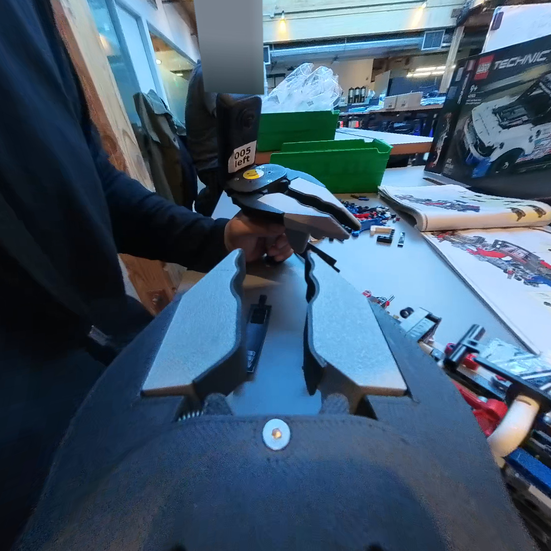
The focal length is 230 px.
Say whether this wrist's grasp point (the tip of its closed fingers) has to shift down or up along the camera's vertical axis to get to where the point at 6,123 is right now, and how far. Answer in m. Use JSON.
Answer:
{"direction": "up", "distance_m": 0.076}

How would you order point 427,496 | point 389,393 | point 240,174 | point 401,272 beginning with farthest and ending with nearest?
point 401,272 > point 240,174 > point 389,393 > point 427,496

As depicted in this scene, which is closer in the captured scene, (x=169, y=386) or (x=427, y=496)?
(x=427, y=496)

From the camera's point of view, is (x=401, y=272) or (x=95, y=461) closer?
(x=95, y=461)

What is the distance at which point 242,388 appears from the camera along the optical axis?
192 mm

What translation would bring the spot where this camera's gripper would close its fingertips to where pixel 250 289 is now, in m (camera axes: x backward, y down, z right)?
(-0.147, 0.032, -0.033)

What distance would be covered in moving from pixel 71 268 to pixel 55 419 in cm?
10.7

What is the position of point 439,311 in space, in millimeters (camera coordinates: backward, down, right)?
(-247, 38, 175)

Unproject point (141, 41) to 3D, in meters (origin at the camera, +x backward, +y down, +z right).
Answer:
(-3.863, -3.906, -2.247)

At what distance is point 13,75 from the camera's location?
0.462 ft

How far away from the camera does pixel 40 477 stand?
0.13 m

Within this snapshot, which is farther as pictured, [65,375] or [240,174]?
[240,174]

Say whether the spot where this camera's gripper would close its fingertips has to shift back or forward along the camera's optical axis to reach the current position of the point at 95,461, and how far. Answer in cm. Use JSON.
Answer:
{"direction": "back", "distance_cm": 10.4}

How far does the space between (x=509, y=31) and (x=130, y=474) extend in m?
3.76

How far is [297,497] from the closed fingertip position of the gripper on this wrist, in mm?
124

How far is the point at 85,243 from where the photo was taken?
0.628ft

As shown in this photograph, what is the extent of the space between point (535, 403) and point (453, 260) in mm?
251

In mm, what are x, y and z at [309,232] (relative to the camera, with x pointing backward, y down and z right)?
(-224, -42, 33)

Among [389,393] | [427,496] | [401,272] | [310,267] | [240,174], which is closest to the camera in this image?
[427,496]

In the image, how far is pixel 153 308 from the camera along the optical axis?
1.17m

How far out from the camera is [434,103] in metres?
2.58

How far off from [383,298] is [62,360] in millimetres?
265

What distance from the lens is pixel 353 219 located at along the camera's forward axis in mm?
215

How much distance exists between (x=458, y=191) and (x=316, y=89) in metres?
0.52

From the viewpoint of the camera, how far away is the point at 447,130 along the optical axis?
639 millimetres

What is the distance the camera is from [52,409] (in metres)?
0.14

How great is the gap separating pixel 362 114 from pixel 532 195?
13.790 ft
